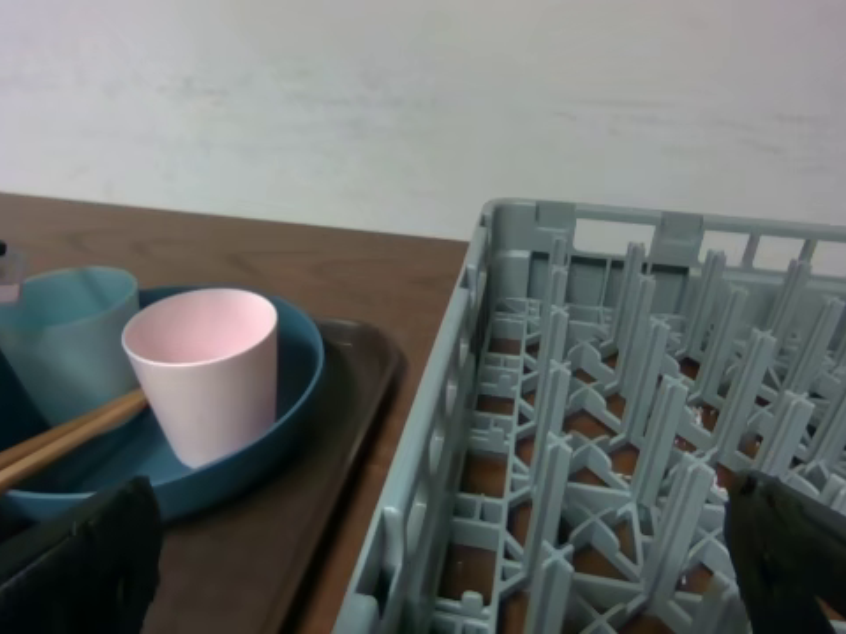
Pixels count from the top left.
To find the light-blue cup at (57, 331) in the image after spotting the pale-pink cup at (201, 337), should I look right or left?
left
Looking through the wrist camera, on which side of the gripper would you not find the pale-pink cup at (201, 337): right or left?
right
